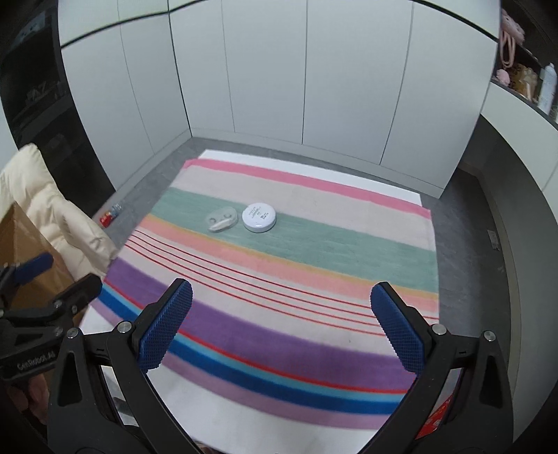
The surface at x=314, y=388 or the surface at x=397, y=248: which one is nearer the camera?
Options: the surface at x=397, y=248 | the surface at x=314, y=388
the surface at x=314, y=388
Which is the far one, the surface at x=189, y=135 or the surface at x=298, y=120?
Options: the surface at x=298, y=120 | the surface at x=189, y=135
the surface at x=189, y=135
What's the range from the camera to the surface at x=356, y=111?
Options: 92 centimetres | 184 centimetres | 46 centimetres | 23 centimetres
92 centimetres
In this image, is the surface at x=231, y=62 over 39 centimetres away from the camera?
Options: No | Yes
Yes
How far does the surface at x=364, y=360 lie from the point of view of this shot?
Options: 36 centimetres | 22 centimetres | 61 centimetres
22 centimetres
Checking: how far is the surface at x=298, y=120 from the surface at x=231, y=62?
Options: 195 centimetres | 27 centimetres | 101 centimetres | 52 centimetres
52 centimetres
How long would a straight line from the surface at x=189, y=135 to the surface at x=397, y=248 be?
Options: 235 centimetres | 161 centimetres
161 centimetres
